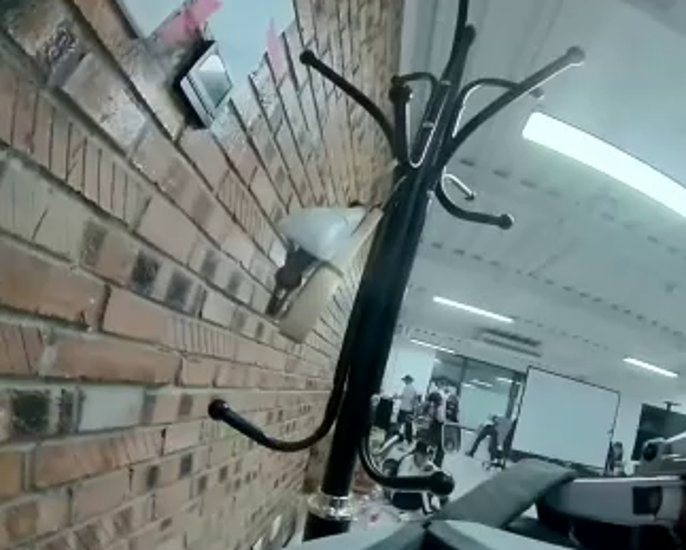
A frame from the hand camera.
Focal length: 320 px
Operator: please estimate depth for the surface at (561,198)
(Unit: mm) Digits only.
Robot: 2261
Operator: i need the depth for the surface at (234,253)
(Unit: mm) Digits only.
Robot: 634
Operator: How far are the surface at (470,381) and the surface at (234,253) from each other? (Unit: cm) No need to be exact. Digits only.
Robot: 365
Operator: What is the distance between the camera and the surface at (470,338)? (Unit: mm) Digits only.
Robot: 3778
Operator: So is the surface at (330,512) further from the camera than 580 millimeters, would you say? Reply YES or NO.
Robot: NO
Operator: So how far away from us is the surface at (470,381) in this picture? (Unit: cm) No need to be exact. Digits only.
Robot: 356
